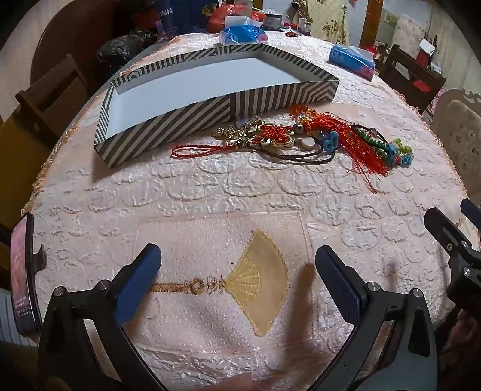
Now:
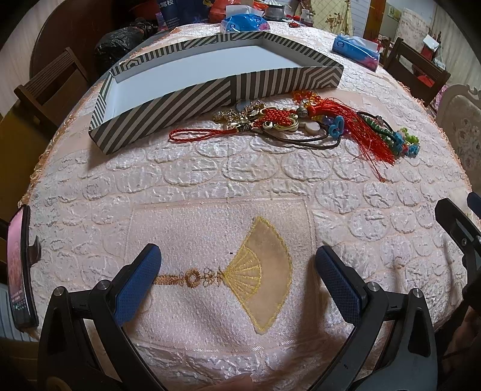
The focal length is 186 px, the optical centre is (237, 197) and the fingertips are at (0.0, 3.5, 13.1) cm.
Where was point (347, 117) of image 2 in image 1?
[341, 131]
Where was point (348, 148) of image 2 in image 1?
[342, 162]
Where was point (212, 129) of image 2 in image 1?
[213, 145]
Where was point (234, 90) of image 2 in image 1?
[234, 106]
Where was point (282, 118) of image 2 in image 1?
[279, 135]
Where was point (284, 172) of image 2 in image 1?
[281, 187]
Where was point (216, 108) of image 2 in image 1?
[216, 124]
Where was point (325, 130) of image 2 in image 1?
[320, 145]
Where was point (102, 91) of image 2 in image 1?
[105, 103]
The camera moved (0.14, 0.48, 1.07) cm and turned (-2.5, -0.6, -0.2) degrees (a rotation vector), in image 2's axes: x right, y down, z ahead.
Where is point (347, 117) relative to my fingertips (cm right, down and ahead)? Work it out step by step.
Match in image 1: (341, 131)
Lens distortion: too large to triangulate
Depth: about 15.9 cm
Right of the camera: about 11.7 cm
Down from the camera: about -8.5 cm
Offset = (right, down, depth) - fingertips = (11.7, -8.5, 15.9) - (0.0, 3.5, 13.1) = (11.7, -12.0, 2.8) cm
Would closing now pinch that exact spot? no
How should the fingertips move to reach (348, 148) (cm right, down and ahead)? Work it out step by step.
Match in image 1: (342, 162)
Lens distortion: too large to triangulate
Depth: about 15.4 cm
Right of the camera: about 10.8 cm
Down from the camera: about -4.7 cm
Offset = (right, down, depth) - fingertips = (10.8, -4.7, 15.4) - (0.0, 3.5, 13.1) = (10.8, -8.2, 2.3) cm
Would closing now pinch that exact spot? no
